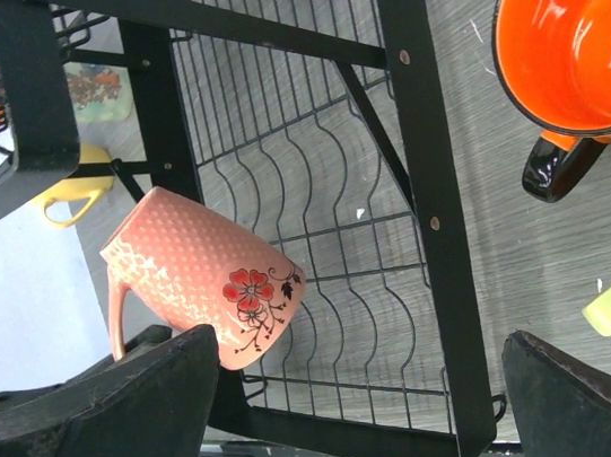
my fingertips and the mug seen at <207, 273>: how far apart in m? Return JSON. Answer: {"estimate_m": 0.156}
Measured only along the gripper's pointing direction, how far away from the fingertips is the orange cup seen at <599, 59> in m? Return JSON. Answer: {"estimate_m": 0.164}
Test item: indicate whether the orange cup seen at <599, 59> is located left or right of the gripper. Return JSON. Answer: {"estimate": "right"}
